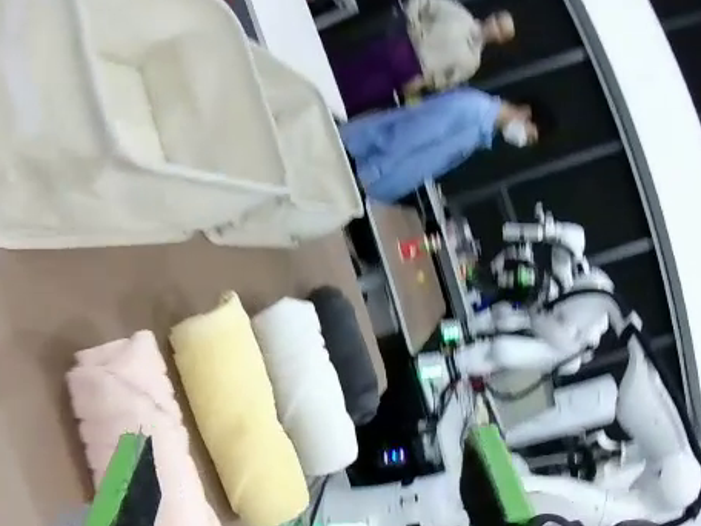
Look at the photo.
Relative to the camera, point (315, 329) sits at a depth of 2 ft.
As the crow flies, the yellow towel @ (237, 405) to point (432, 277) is 8 ft.
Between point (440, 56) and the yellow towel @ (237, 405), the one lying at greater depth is point (440, 56).
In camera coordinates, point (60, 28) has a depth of 1 ft.
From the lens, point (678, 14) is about 13 ft away.
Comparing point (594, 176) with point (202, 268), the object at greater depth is point (594, 176).
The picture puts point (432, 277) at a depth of 10 ft.
